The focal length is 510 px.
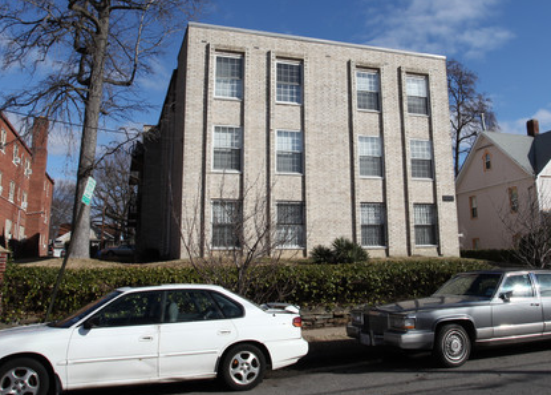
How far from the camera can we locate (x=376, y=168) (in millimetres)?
22657

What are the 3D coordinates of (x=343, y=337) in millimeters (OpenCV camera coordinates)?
(1419, 2879, 10789)

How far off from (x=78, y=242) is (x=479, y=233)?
26155 millimetres

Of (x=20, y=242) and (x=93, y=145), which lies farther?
(x=20, y=242)

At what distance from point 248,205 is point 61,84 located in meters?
8.53

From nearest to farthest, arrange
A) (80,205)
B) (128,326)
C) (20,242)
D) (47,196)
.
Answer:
(128,326) < (80,205) < (20,242) < (47,196)

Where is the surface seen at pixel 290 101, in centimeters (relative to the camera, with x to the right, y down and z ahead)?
(65, -417, 2211)

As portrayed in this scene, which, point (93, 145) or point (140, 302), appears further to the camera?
point (93, 145)

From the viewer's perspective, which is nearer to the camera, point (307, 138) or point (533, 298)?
point (533, 298)

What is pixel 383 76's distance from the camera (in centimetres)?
2330

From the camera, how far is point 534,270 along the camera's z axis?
9.09m

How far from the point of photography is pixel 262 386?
738cm

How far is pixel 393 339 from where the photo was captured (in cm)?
789

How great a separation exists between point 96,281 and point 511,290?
28.0ft

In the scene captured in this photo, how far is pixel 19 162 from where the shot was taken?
135 ft

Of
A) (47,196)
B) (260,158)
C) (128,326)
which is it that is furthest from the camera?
(47,196)

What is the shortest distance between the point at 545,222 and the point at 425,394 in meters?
10.6

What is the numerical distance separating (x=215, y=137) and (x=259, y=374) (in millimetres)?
14894

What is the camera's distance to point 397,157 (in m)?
22.9

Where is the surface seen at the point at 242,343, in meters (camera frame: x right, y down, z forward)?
(-0.44, 1.96, 7.11)

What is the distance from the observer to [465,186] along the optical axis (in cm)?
3683

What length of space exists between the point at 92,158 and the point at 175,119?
6245 mm

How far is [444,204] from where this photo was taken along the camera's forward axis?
23.0m
